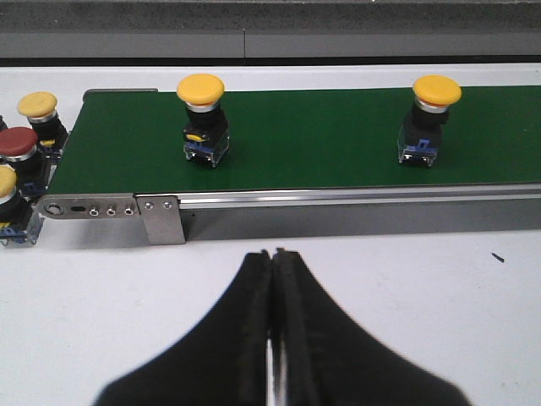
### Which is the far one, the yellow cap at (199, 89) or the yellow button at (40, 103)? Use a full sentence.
Seen from the camera, of the yellow cap at (199, 89) and the yellow button at (40, 103) the further one is the yellow button.

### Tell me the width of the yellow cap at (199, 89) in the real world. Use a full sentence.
The yellow cap at (199, 89) has a width of 3.8 centimetres.

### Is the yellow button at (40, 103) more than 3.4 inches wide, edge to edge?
No.

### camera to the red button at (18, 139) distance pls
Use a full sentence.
The distance from the camera to the red button at (18, 139) is 38.4 centimetres.

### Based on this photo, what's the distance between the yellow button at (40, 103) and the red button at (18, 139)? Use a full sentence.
The yellow button at (40, 103) and the red button at (18, 139) are 5.8 centimetres apart.

